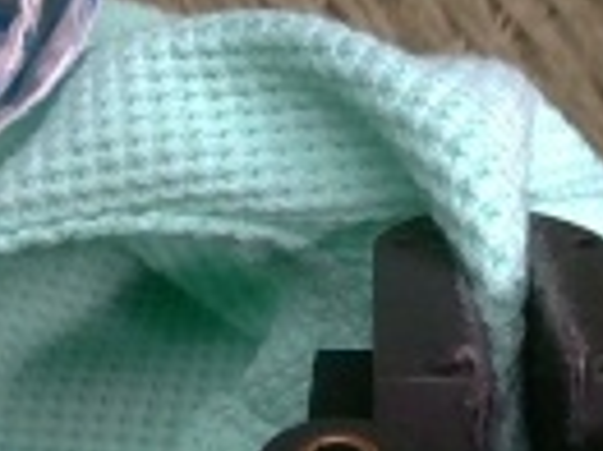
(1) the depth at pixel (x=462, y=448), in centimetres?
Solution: It's 7.8 cm away.
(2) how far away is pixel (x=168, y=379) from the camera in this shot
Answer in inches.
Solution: Maybe 5.4 in.
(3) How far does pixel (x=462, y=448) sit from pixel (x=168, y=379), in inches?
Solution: Looks like 2.6 in.
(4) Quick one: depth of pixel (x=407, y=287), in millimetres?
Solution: Pixel (x=407, y=287) sits about 92 mm away.
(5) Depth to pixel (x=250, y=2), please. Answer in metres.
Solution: Depth: 0.170 m.
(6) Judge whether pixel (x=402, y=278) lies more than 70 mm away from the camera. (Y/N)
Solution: Y
